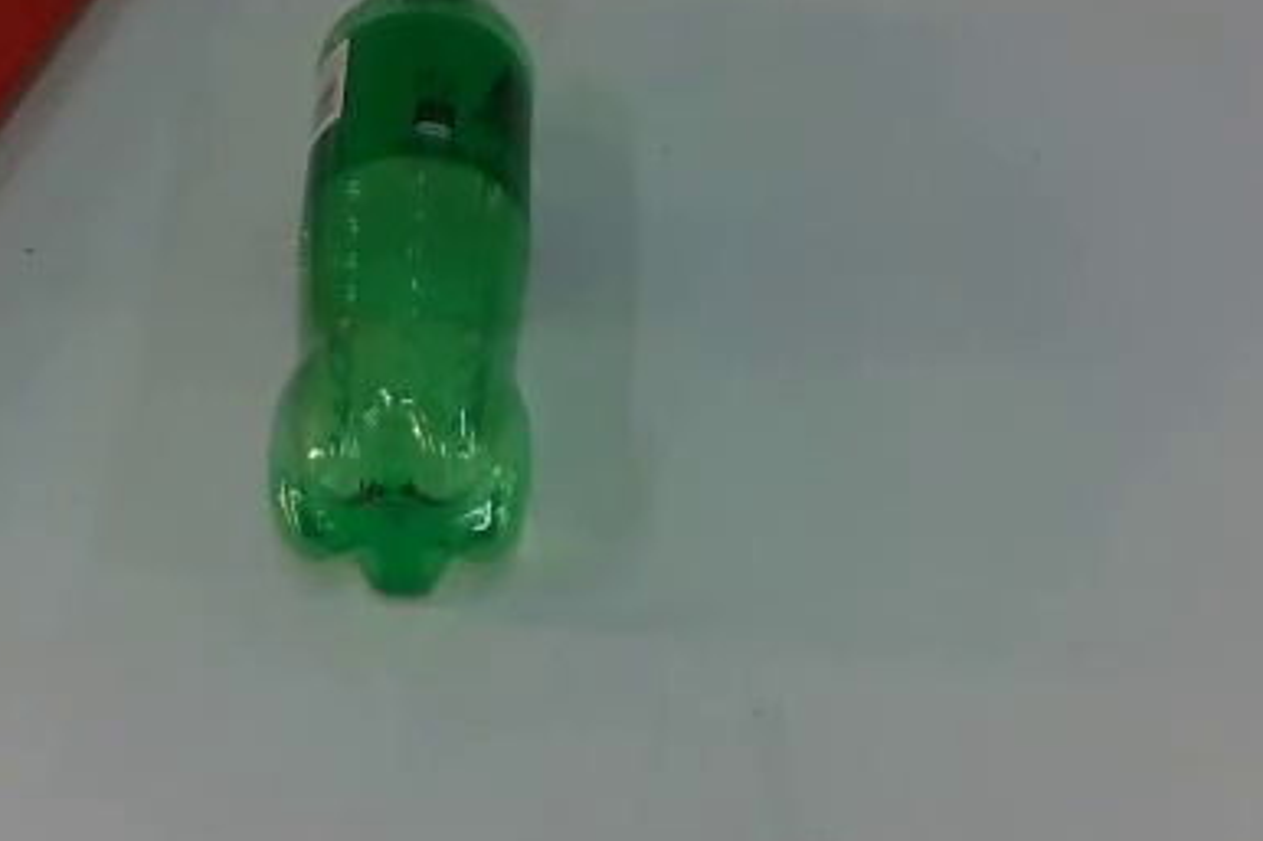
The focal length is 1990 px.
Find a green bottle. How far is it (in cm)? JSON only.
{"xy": [397, 440], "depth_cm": 45.0}
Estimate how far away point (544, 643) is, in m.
0.474
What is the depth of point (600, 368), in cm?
53.2
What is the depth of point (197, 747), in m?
0.456
